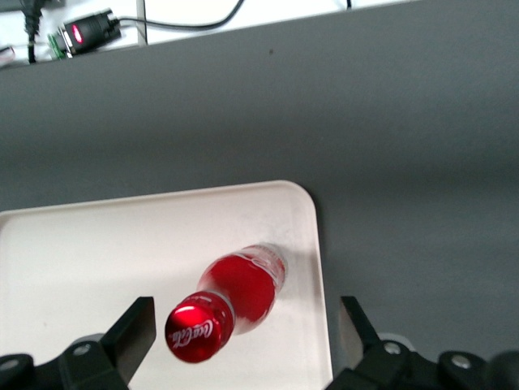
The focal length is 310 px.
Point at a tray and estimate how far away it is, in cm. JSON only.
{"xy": [78, 262], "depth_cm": 34.4}
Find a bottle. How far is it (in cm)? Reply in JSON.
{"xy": [238, 288], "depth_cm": 18.4}
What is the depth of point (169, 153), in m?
0.341
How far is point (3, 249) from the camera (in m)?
0.357
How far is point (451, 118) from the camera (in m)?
0.306
